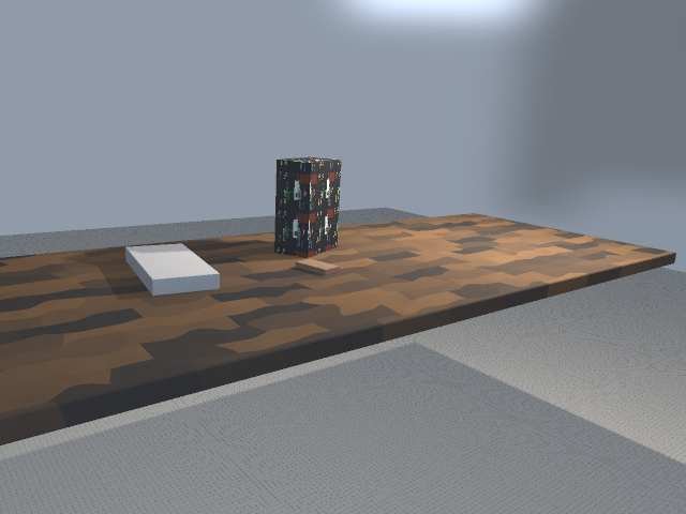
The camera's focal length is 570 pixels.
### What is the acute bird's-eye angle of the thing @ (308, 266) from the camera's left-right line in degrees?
40 degrees

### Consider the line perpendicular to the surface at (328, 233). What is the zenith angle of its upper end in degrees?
90 degrees

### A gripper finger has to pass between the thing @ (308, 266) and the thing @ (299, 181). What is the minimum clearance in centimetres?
5 cm

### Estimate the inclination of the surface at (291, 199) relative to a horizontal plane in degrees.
90 degrees

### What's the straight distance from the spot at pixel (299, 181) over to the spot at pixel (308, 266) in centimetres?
19 cm

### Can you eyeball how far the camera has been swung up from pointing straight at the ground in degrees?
76 degrees

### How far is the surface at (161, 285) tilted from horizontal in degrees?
90 degrees

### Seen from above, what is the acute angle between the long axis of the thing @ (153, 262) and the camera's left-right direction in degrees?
60 degrees

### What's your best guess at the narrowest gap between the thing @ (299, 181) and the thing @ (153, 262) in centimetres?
19 cm

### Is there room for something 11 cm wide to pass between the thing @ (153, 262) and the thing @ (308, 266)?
yes

